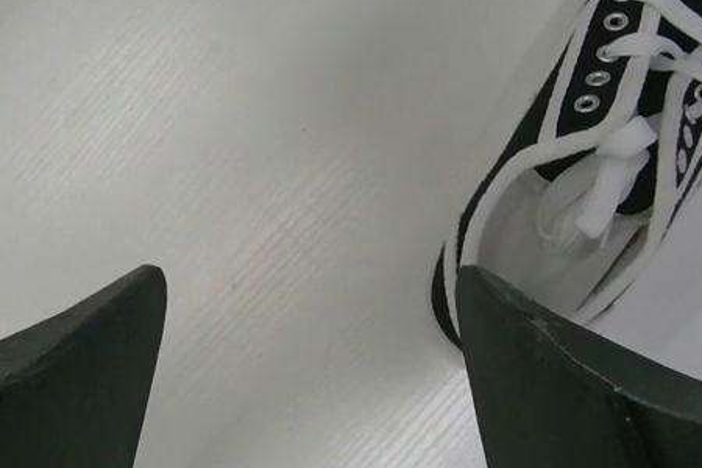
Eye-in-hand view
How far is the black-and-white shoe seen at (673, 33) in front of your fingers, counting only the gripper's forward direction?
12.4 centimeters
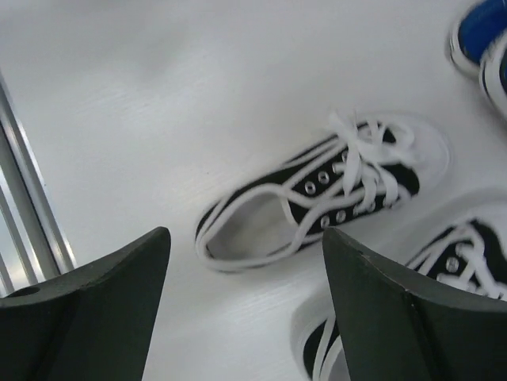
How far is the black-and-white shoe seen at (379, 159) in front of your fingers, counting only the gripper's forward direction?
10.1 centimeters
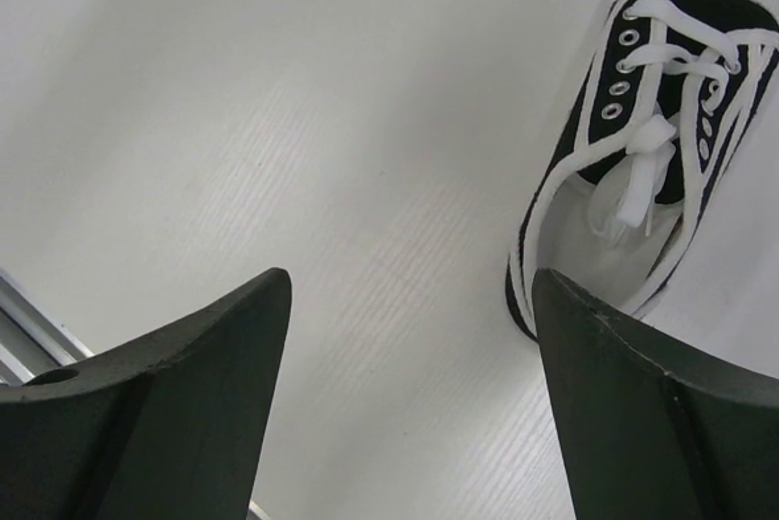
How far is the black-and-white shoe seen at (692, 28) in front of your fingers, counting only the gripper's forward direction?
13.3 centimeters
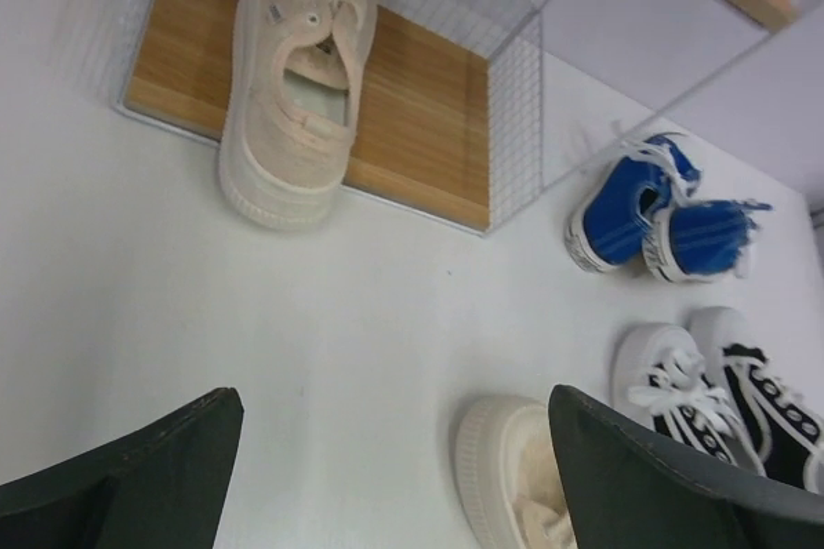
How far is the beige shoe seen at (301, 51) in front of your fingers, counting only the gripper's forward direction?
27.9 centimeters
